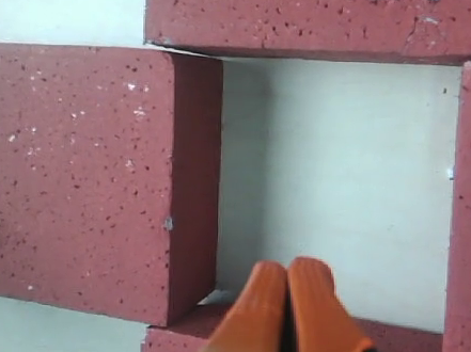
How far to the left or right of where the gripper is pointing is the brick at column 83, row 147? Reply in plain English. With respect to the gripper tips, the lateral displacement of the brick at column 83, row 147 is 9.0 cm to the left.
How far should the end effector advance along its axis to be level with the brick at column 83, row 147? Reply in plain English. The forward offset of the brick at column 83, row 147 from the gripper's fingertips along the tool axis is 12.0 cm.
